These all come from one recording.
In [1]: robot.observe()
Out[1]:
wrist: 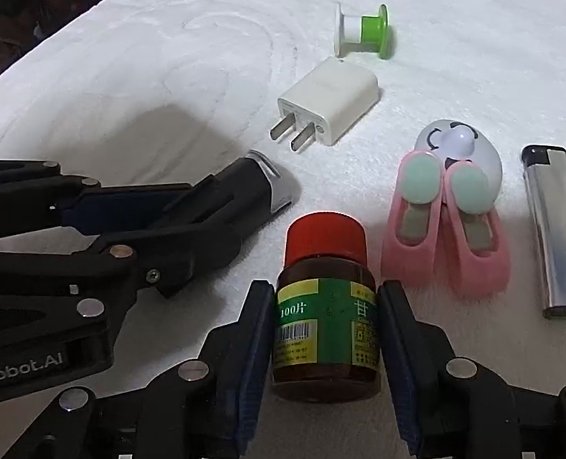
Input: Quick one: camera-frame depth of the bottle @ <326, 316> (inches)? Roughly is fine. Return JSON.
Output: {"estimate_in": 4}
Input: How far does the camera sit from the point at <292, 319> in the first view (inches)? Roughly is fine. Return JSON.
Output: {"estimate_in": 4}
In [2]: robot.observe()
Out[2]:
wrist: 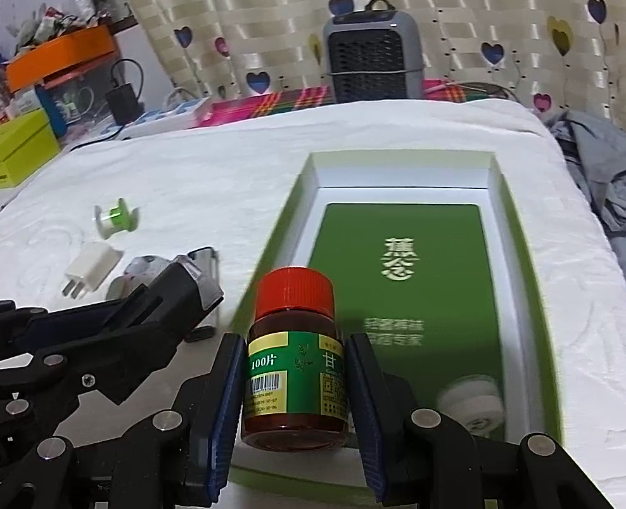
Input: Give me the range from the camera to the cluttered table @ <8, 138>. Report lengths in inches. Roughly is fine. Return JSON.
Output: {"estimate_in": 23}
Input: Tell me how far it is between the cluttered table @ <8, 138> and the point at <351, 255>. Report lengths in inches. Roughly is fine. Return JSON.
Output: {"estimate_in": 29}
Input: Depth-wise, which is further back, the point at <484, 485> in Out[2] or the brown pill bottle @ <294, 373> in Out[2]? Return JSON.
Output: {"estimate": "brown pill bottle @ <294, 373> in Out[2]"}
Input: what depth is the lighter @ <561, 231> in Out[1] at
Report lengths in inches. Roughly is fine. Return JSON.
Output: {"estimate_in": 5}
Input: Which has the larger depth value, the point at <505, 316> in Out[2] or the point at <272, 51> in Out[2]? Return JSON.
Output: {"estimate": "point at <272, 51> in Out[2]"}
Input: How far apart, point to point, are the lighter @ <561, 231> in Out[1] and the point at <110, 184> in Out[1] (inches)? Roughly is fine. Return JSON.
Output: {"estimate_in": 8}
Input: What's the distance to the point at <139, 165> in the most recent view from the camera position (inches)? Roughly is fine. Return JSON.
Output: {"estimate_in": 18}
